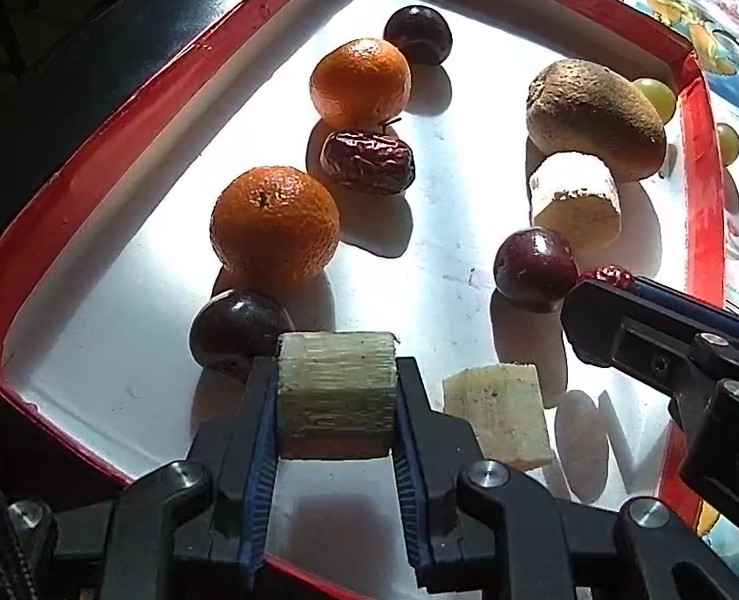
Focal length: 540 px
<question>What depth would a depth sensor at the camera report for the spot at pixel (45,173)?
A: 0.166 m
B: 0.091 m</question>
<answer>A</answer>
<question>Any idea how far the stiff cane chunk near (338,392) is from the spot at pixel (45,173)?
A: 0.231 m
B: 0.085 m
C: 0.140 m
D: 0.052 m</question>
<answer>C</answer>
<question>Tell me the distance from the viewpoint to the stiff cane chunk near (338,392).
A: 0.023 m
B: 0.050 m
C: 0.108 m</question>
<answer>C</answer>
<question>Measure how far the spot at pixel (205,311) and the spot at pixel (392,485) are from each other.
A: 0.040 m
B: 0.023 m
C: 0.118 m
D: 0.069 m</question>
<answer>D</answer>
